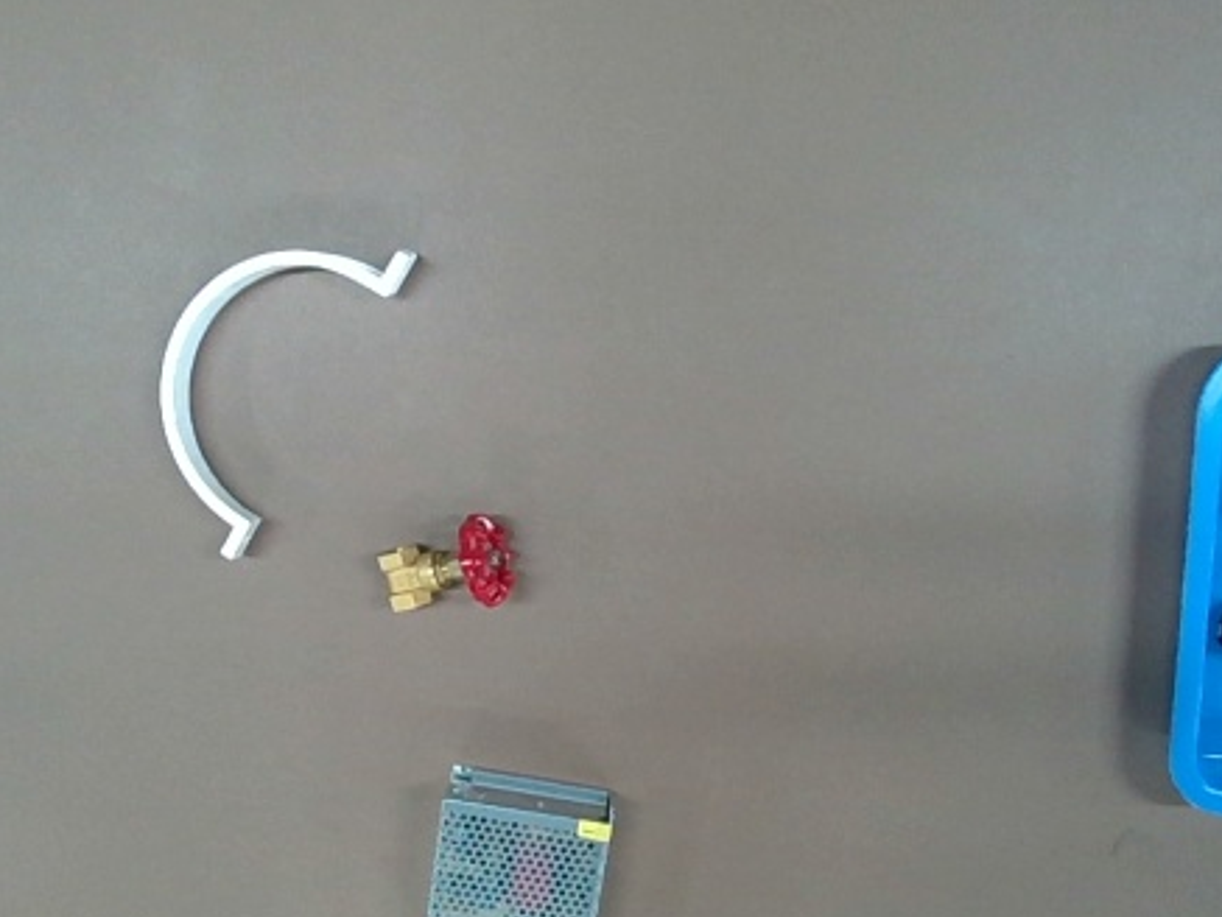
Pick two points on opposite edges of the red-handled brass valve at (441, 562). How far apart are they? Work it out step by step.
Actual span ≈ 7.7 cm
Endpoints: (378, 567), (512, 558)
Span in the image = √((512 − 378)² + (567 − 558)²) = 134 px
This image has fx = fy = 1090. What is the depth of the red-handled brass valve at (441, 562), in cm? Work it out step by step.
Depth = focal length × actual span ÷ span in the image = 1090 × 7.7 ÷ 134 = 62.6 cm
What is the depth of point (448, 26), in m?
0.578
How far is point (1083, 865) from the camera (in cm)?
65.0
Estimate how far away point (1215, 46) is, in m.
0.561
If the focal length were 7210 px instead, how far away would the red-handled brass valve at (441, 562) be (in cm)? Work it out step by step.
Depth = focal length × actual span ÷ span in the image = 7210 × 7.7 ÷ 134 = 414.3 cm
